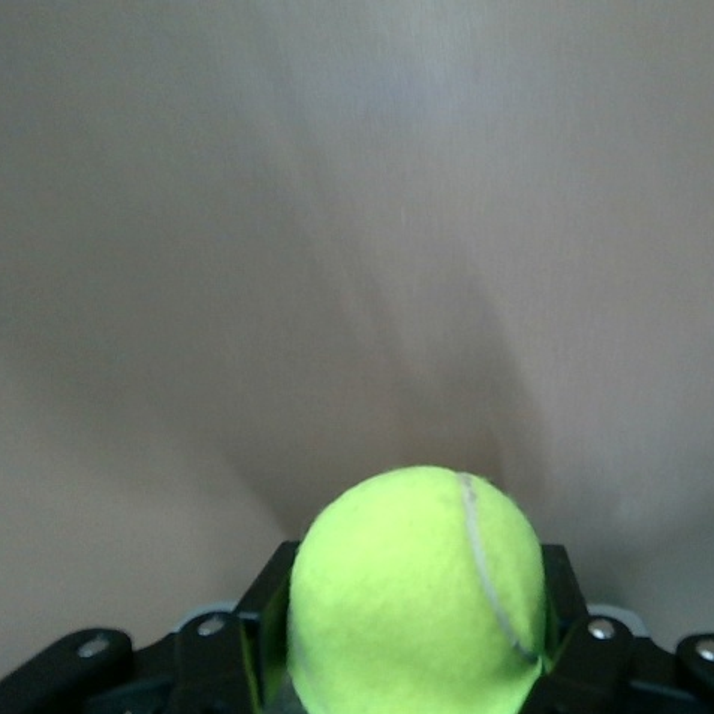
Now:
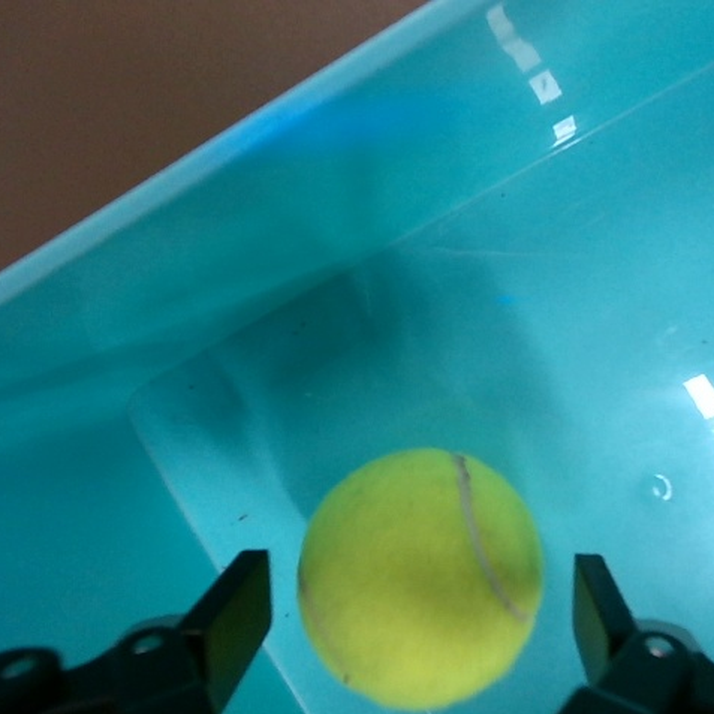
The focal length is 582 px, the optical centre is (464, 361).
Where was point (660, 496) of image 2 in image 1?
out of view
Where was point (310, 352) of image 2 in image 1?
out of view
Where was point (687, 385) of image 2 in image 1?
out of view
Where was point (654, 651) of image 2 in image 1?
on the gripper
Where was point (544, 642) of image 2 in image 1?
out of view
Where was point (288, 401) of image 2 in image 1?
out of view
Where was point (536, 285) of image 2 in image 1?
out of view
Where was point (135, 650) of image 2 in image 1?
on the gripper
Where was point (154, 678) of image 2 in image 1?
on the gripper
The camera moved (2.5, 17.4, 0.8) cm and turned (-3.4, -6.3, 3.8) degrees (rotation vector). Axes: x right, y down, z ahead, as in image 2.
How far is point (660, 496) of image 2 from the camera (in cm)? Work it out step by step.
Match in image 1: out of view, so can't triangulate
Depth by eye ≈ 19.1 cm
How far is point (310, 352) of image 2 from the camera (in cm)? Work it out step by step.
Match in image 1: out of view, so can't triangulate
Depth by eye ≈ 19.6 cm
